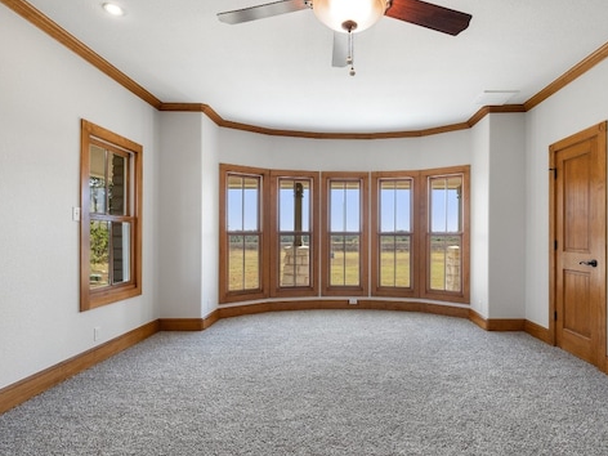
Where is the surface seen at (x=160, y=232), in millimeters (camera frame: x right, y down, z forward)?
(-1692, 63, 5188)

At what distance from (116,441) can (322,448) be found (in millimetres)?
1143

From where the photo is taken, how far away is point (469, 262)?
18.2 ft

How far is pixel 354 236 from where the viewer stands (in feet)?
21.0

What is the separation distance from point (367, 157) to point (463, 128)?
4.74 ft

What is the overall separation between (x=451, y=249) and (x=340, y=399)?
3687 mm

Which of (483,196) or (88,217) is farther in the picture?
(483,196)

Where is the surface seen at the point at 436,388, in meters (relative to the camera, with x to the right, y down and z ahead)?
(1.00, 1.21, 3.01)

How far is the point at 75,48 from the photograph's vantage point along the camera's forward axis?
11.9 ft

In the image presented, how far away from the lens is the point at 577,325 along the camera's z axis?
372 cm

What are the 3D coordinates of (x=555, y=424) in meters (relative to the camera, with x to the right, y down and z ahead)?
(1.52, 1.19, 2.34)

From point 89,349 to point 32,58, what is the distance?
235 cm

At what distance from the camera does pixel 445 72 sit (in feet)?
12.9

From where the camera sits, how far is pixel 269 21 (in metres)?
3.15

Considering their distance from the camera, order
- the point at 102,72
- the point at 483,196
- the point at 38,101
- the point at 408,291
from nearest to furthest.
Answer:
the point at 38,101, the point at 102,72, the point at 483,196, the point at 408,291

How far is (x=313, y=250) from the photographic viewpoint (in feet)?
20.9

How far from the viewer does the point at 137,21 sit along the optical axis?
10.6ft

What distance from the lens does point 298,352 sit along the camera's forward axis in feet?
13.4

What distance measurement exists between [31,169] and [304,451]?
2712 mm

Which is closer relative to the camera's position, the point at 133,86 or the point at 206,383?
the point at 206,383

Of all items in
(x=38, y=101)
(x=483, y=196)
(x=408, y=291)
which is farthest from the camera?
(x=408, y=291)

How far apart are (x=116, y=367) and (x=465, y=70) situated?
163 inches

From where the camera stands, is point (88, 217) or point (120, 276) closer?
point (88, 217)
